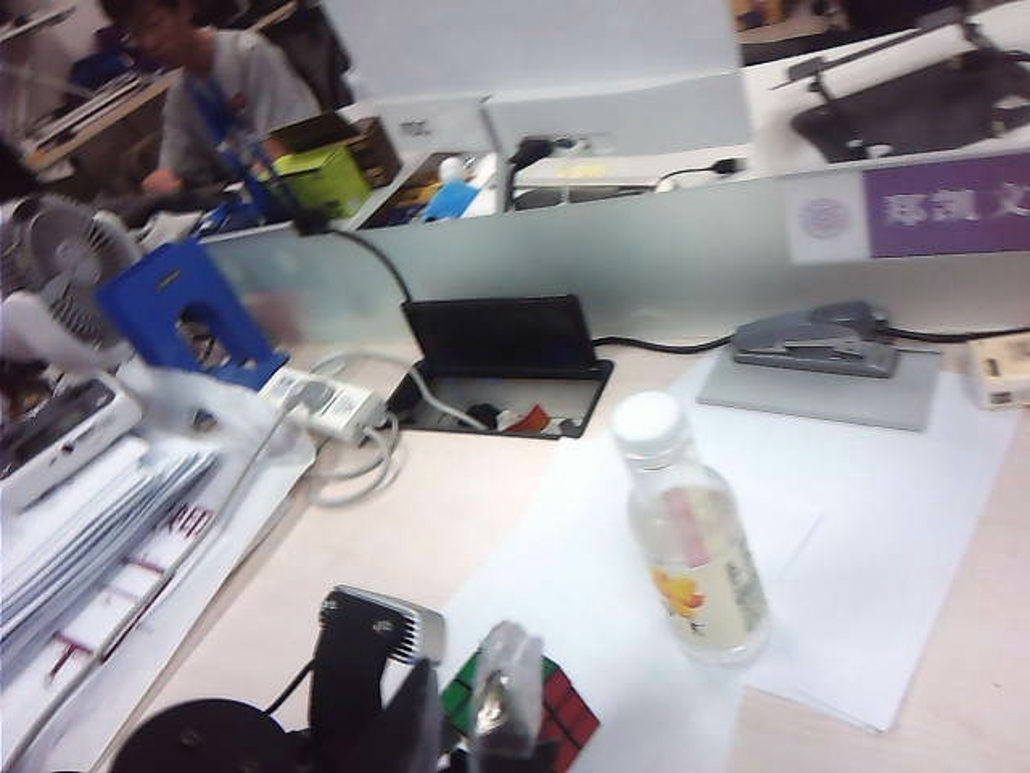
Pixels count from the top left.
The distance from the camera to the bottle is 39.9 centimetres.
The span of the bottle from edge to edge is 5.8 centimetres.
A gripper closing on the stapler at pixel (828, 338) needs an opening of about 5.3 centimetres.
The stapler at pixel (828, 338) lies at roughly 61.7 centimetres from the camera.
